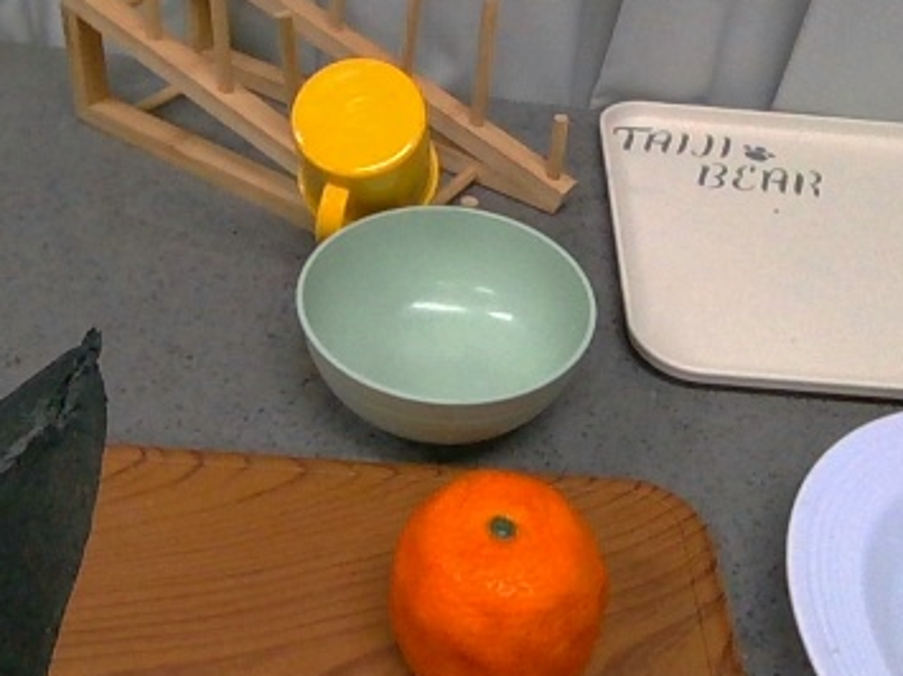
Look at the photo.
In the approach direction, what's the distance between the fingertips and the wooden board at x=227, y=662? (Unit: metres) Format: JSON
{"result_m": 0.153}
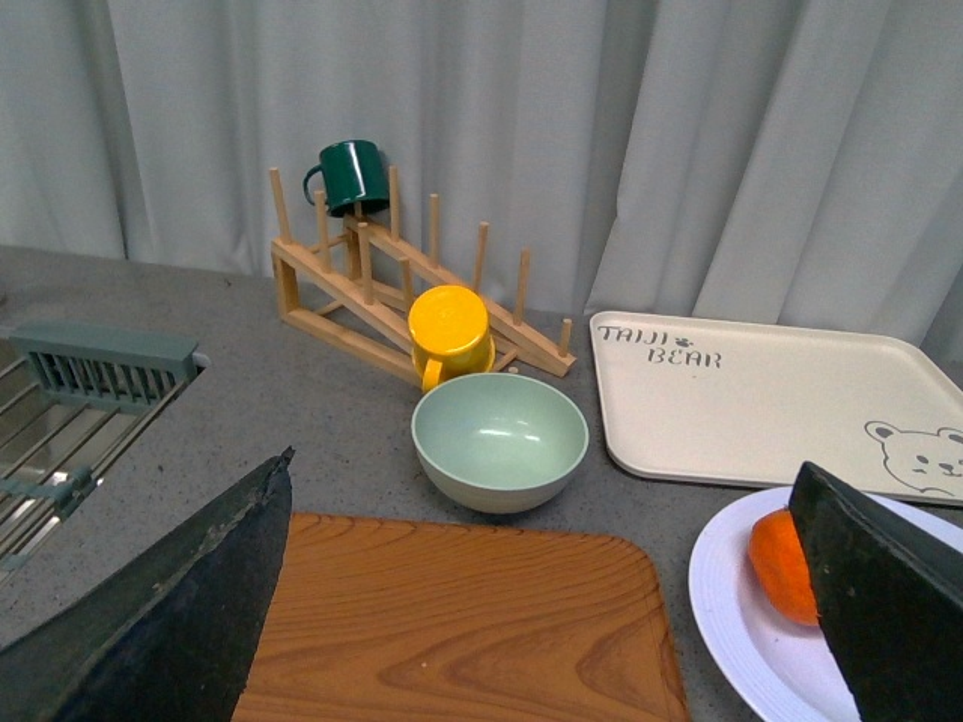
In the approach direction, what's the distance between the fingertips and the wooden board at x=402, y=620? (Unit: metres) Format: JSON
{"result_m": 0.169}
